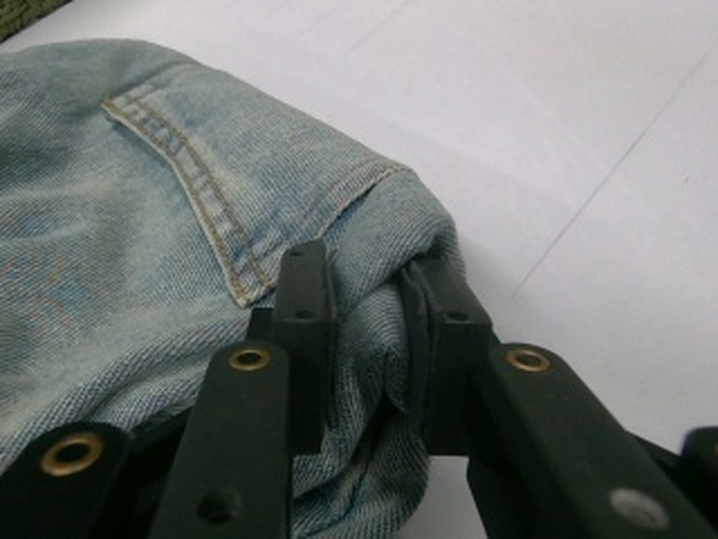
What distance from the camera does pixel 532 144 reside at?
16.5 centimetres

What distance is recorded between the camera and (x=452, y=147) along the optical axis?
0.17m

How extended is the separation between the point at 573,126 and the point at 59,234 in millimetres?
163

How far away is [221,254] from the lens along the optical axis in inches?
4.73

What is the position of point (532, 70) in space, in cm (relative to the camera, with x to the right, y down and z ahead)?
(6.4, -7.4, 18.6)

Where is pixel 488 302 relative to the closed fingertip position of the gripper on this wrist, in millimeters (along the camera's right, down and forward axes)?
(34, 2, 22)

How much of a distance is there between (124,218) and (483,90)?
13.4cm

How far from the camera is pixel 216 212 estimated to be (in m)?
0.13

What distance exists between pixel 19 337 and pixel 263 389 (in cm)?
7.3

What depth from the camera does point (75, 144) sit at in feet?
0.51

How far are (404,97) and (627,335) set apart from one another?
115mm

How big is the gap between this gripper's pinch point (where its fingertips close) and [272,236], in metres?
0.03

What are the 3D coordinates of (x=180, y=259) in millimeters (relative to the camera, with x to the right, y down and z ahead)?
(-47, -3, 126)

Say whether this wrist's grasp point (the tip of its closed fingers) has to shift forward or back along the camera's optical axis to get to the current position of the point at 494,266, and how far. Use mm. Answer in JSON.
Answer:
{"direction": "forward", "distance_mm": 28}

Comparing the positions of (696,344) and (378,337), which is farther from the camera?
(696,344)

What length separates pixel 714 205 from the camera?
14.3cm

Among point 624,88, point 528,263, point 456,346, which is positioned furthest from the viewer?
point 624,88

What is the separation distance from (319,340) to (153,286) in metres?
0.07

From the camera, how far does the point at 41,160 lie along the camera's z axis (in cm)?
14.8

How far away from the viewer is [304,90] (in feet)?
0.66

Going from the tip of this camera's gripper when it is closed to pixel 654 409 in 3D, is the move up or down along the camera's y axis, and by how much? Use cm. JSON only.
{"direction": "down", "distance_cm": 2.5}

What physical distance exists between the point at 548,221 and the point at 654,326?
40 mm

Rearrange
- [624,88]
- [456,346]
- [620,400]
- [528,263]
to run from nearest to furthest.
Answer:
[456,346] < [620,400] < [528,263] < [624,88]

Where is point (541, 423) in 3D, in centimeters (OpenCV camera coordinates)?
(2.2, 1.9, 6.1)

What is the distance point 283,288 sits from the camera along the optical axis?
0.09 m

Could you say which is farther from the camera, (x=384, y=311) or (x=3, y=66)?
(x=3, y=66)

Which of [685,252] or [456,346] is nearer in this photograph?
[456,346]
